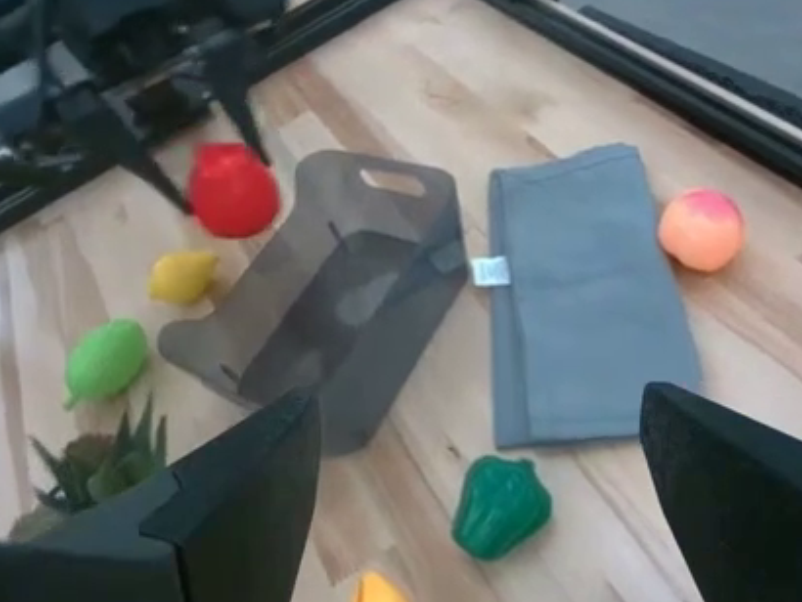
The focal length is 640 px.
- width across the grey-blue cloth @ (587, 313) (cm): 12
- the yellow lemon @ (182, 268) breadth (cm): 5
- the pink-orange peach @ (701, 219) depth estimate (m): 0.40
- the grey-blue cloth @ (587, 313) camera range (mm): 413
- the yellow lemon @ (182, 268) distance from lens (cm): 52
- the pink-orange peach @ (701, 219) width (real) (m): 0.05
